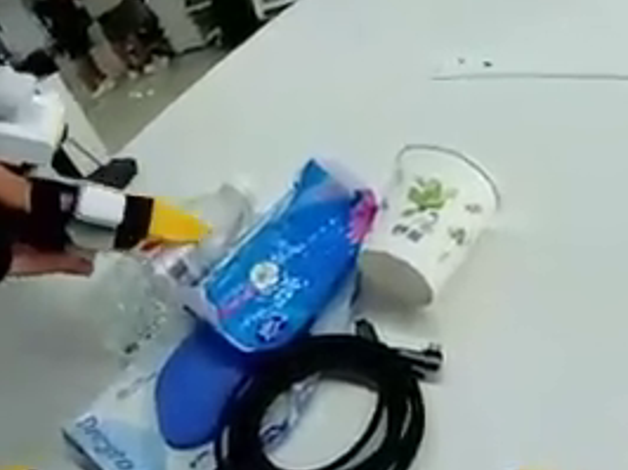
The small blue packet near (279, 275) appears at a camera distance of 12.6 in.
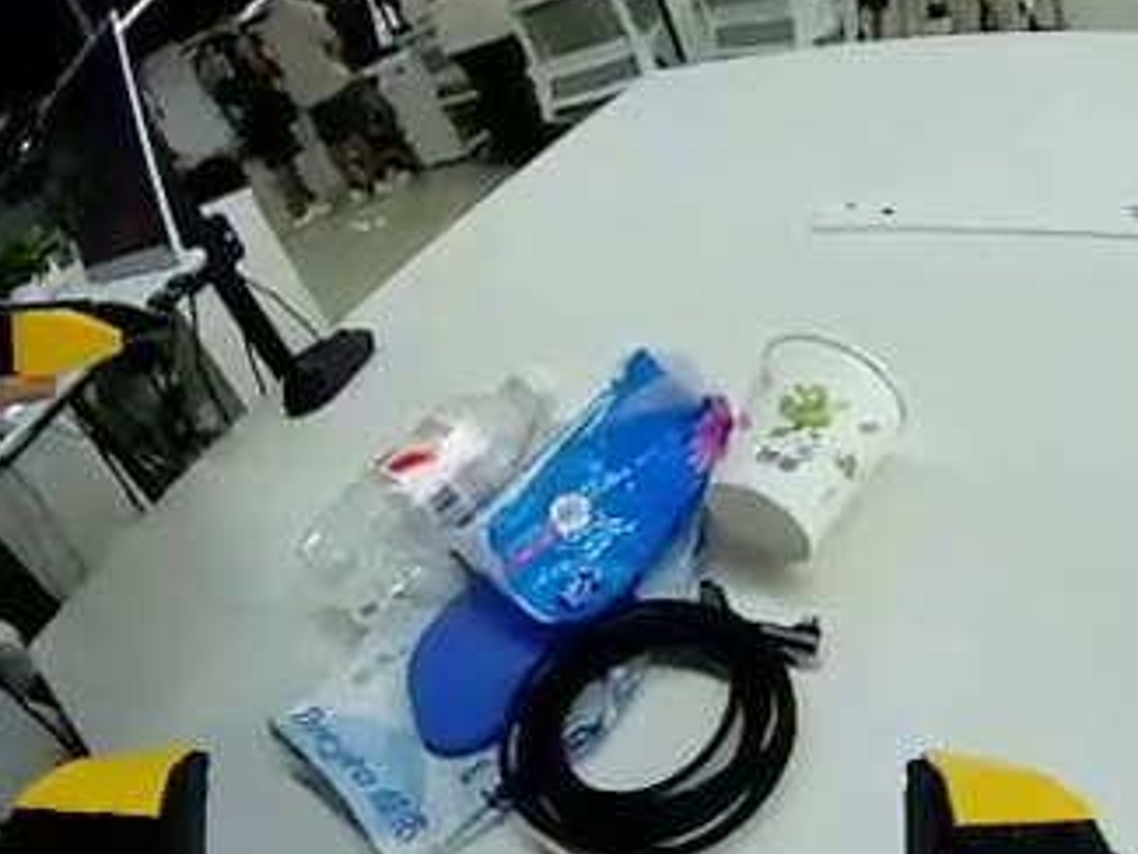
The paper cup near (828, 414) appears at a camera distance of 11.3 in.
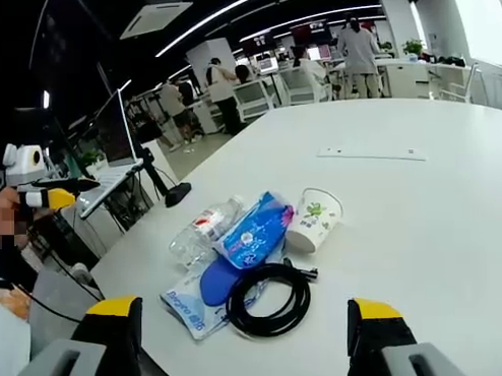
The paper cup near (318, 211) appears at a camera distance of 11.6 in.
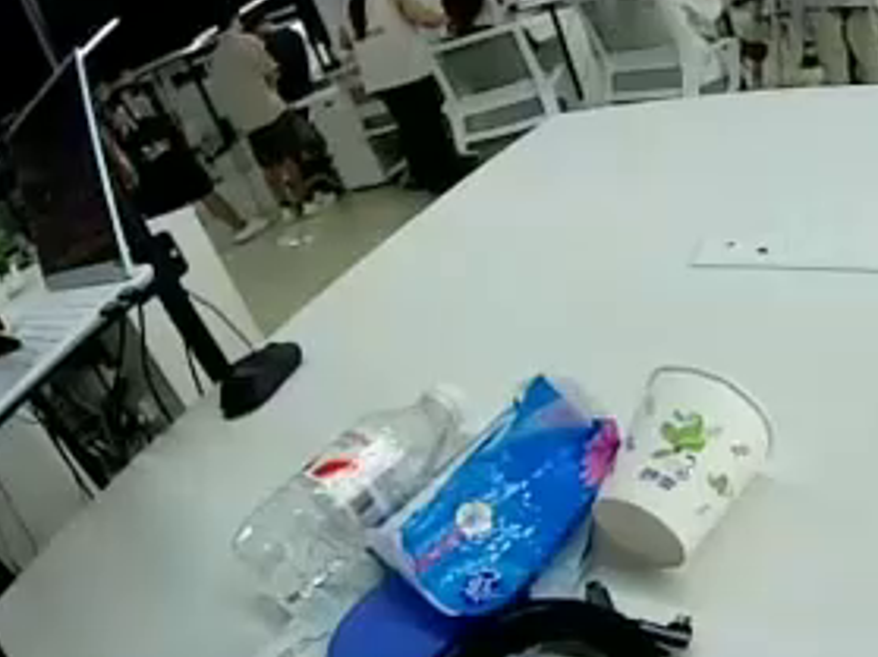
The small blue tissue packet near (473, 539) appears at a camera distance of 13.1 in.
